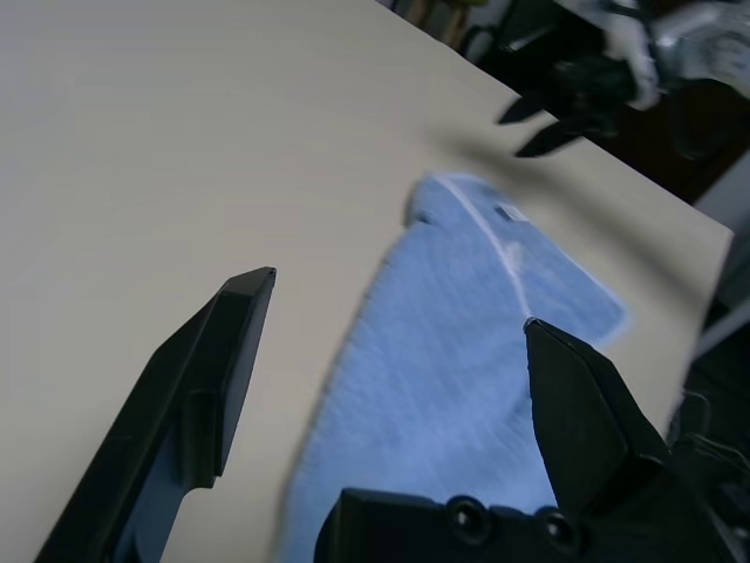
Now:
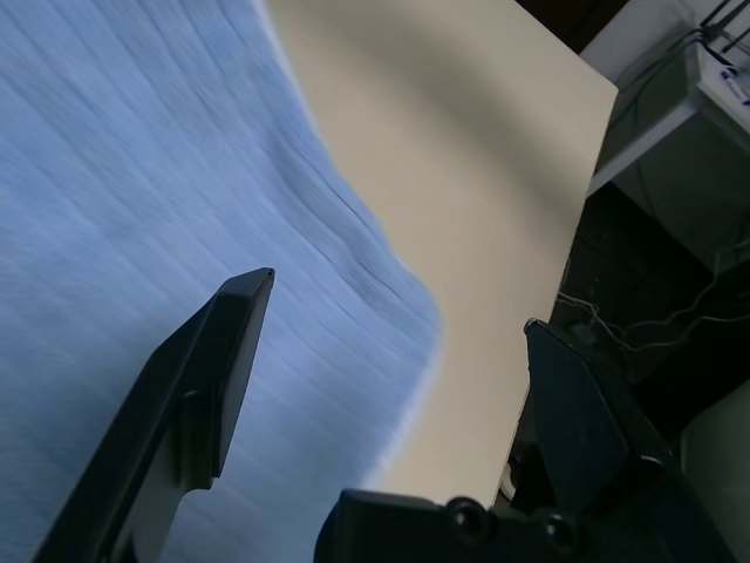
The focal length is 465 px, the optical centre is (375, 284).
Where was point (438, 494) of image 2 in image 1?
hidden
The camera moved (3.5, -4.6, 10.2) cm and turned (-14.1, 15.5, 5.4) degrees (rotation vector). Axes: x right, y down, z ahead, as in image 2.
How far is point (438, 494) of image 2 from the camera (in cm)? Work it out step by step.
In image 1: hidden, so can't triangulate
Depth by eye ~ 19.8 cm
